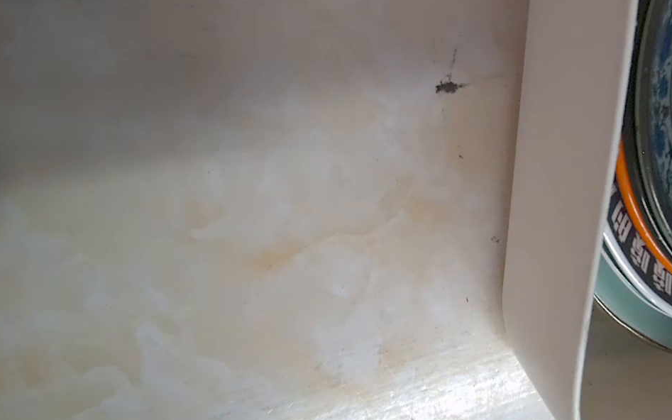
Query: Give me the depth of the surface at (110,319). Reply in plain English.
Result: From the viewpoint of this photo, the surface at (110,319) is 18.2 centimetres away.
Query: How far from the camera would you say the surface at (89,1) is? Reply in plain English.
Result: Seen from the camera, the surface at (89,1) lies at a depth of 16.9 centimetres.
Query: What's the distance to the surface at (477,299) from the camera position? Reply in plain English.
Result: The image puts the surface at (477,299) at a depth of 18.7 centimetres.
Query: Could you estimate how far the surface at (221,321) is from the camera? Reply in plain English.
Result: In camera coordinates, the surface at (221,321) has a depth of 18.4 centimetres.
